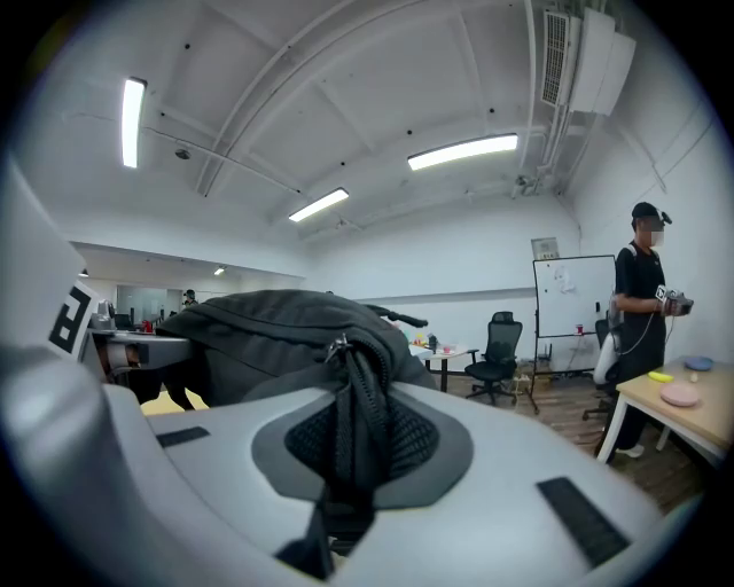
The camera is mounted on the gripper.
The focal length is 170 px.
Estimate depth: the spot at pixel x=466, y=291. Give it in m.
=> Approx. 2.74 m.
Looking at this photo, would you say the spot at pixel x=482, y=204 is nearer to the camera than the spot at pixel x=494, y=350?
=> No.
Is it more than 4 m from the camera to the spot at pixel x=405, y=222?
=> No.
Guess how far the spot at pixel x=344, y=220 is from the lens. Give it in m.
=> Approx. 3.27 m.
